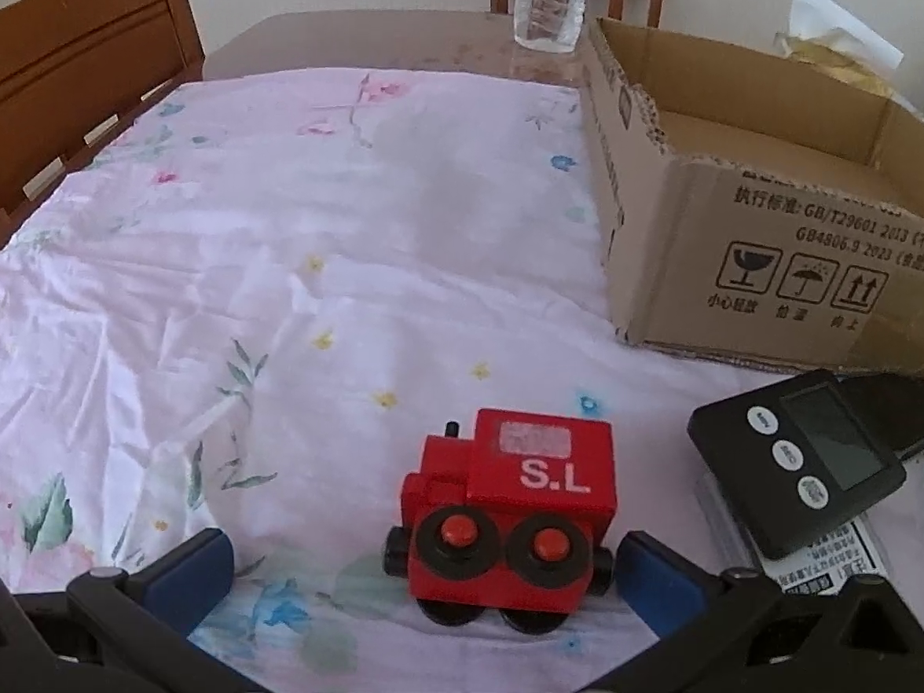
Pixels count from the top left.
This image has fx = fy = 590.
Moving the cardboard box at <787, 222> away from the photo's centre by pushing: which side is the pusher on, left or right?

left

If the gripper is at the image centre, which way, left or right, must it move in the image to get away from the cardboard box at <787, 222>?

left

